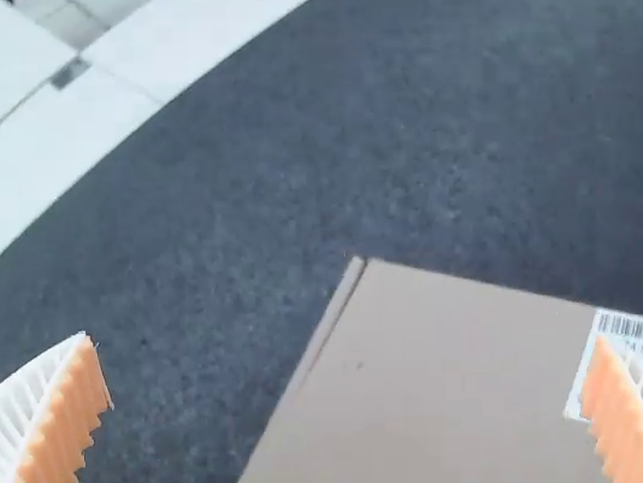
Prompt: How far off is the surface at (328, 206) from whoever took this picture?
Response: 41.6 centimetres.

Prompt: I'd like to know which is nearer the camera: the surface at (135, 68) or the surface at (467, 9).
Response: The surface at (467, 9).

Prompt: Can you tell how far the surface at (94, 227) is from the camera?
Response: 48.1 centimetres.

